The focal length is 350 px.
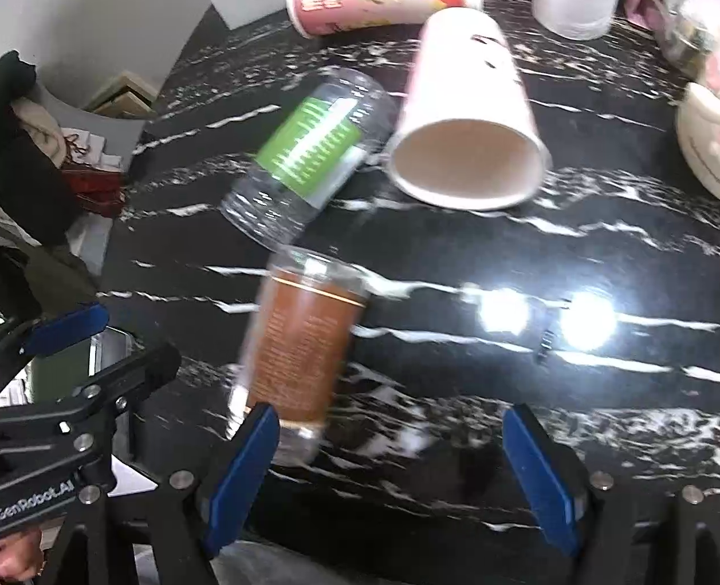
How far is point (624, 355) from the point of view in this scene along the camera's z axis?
17.1 cm

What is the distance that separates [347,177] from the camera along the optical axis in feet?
0.766

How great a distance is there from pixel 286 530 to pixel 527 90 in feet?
1.291

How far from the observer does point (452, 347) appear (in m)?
0.209

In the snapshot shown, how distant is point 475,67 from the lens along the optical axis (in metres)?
0.153

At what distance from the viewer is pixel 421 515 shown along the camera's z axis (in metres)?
0.197

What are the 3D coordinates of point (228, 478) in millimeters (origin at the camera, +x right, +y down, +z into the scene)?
(-35, 47, 76)

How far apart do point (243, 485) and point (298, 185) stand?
0.567ft

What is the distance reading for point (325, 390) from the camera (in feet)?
0.619

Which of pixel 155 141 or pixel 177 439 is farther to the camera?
pixel 155 141

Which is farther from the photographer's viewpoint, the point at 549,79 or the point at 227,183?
the point at 227,183

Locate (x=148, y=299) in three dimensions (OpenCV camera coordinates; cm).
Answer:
(-21.5, 0.4, 31.1)

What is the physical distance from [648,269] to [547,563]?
0.696 feet

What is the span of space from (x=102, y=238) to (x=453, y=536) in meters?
0.977

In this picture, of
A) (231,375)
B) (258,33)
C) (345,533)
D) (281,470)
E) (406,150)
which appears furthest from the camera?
(258,33)

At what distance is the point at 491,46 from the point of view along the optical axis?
0.162 m

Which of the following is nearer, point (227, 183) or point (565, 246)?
point (565, 246)

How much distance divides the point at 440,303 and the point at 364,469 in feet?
0.399

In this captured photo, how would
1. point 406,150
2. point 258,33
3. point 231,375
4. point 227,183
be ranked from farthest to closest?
1. point 258,33
2. point 227,183
3. point 231,375
4. point 406,150

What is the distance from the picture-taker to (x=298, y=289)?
0.565ft

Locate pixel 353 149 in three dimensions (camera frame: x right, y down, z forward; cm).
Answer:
(-0.6, -9.2, 21.4)

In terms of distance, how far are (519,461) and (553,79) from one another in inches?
10.81

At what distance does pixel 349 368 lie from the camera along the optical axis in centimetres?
23.0
